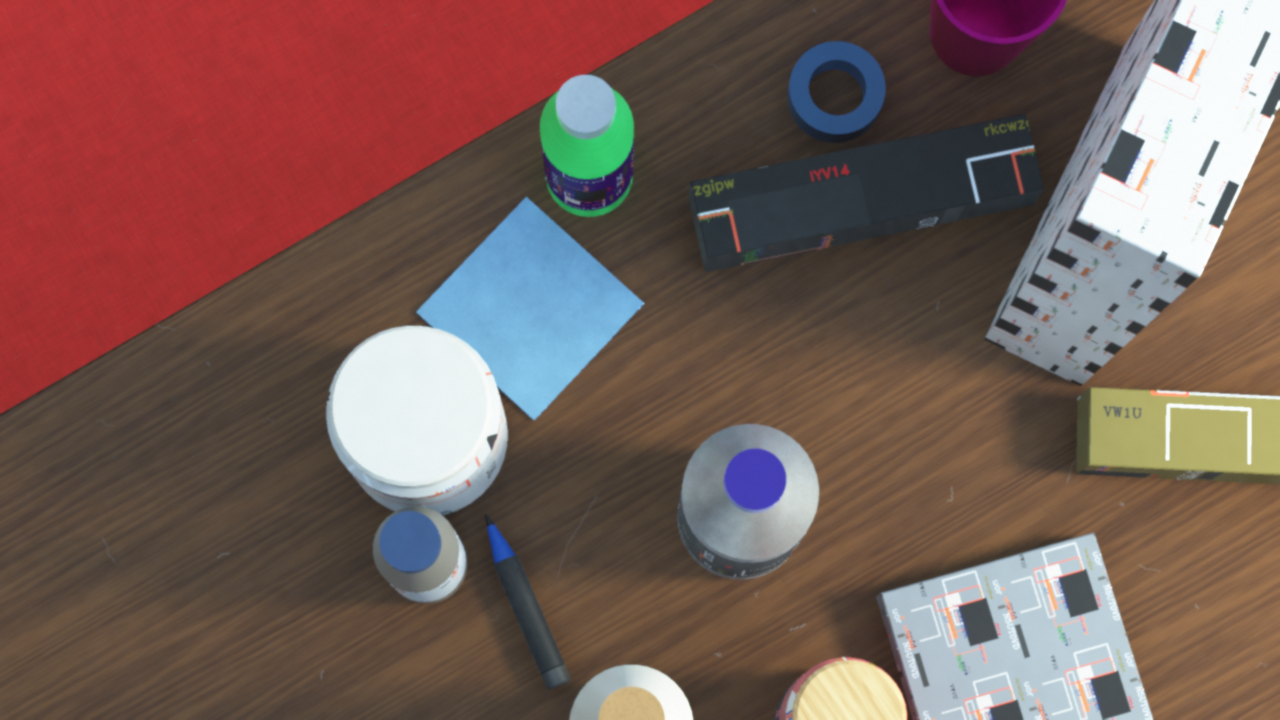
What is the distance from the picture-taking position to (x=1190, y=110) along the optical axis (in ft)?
3.659

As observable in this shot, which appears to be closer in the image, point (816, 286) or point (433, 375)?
point (433, 375)

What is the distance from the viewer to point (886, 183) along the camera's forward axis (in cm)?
136.9

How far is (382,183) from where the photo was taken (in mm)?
2276

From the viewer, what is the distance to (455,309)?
1391mm

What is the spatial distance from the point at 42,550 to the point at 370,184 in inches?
37.30

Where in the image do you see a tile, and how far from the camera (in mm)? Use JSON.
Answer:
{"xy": [531, 307], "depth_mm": 1391}

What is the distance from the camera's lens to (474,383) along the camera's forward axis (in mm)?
1273

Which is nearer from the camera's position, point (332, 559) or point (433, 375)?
point (433, 375)

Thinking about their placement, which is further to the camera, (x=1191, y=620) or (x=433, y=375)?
(x=1191, y=620)

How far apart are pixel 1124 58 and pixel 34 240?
3.981 ft

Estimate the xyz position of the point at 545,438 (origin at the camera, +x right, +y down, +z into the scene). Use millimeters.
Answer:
(-52, 43, 1381)

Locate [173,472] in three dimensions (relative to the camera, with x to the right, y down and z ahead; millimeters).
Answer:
(-254, 61, 1376)

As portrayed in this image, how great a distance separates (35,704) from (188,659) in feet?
0.278

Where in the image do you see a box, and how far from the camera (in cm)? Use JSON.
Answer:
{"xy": [1145, 183], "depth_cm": 110.9}

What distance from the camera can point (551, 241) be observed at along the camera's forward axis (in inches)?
55.03

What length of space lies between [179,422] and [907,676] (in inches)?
16.45

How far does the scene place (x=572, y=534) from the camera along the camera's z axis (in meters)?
1.372

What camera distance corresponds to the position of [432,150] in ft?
7.485
